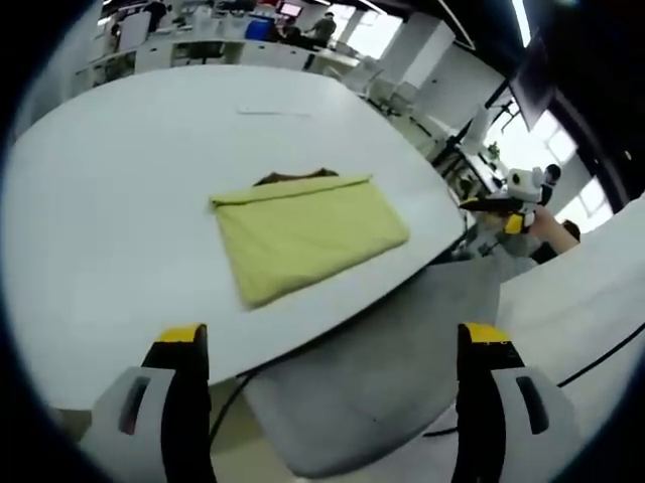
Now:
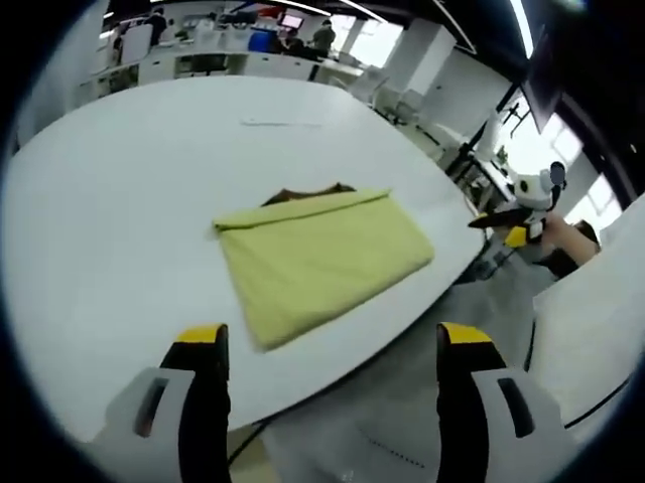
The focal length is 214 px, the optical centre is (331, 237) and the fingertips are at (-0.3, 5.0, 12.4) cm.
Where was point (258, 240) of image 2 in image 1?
[249, 215]
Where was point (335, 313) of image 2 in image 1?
[316, 278]
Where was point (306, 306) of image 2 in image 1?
[291, 272]
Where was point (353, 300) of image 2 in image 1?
[332, 268]
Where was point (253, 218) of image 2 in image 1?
[246, 196]
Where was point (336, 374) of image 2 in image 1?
[314, 333]
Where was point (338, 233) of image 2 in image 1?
[320, 212]
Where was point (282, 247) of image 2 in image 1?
[270, 221]
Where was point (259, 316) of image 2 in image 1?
[248, 280]
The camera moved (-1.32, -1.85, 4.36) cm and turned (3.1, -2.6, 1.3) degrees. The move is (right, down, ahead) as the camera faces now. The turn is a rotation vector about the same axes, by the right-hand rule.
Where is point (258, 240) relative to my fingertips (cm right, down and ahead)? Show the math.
In image 1: (249, 215)
Lens distortion: too large to triangulate
Depth: about 28.3 cm
Right of the camera: about -10.1 cm
Down from the camera: about 0.4 cm
From the fingertips = (right, down, depth) - fingertips = (-10.1, 0.4, 28.3) - (-0.3, 5.0, 12.4) = (-9.8, -4.6, 15.9) cm
Between the fingers? no
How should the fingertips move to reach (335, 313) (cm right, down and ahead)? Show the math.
In image 1: (316, 278)
Lens distortion: too large to triangulate
Depth: about 25.8 cm
Right of the camera: about 0.5 cm
Down from the camera: about 9.6 cm
From the fingertips = (right, down, depth) - fingertips = (0.5, 9.6, 25.8) - (-0.3, 5.0, 12.4) = (0.8, 4.6, 13.4) cm
Between the fingers? no
